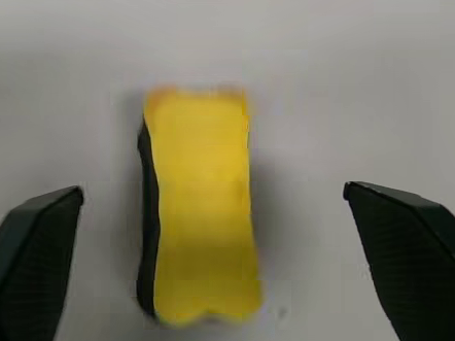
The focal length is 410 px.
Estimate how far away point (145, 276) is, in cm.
13.2
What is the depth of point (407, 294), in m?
0.08
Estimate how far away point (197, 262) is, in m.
0.12
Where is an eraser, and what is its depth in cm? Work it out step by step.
Position in the image: (201, 206)
Endpoints: (184, 90), (201, 320)
Span in pixels = sqrt((201 - 184)**2 + (320 - 90)**2) = 231 px
Physical span ~ 7.4 cm
Depth = focal length * physical span / span in pixels = 410 * 7.4 / 231 = 13.1 cm
